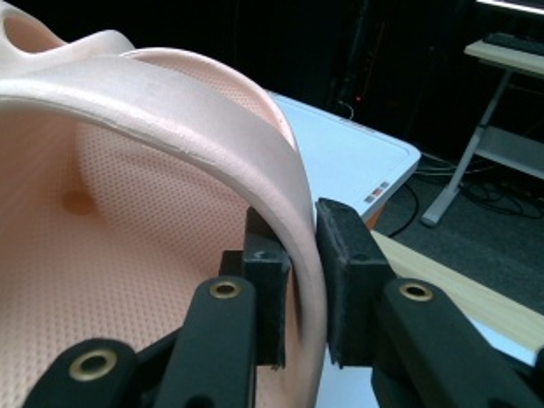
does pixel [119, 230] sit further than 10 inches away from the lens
no
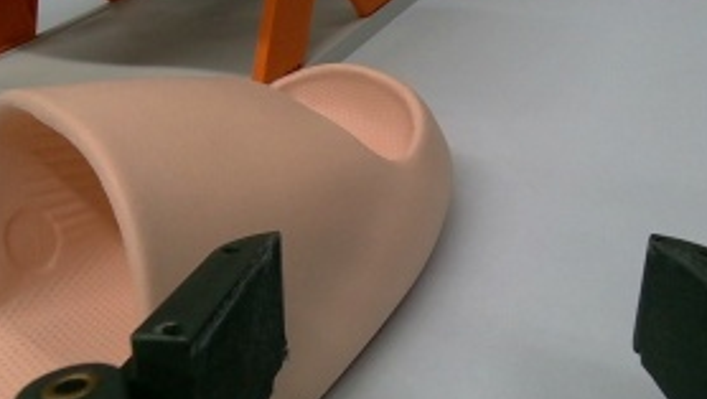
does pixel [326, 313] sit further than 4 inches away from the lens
yes
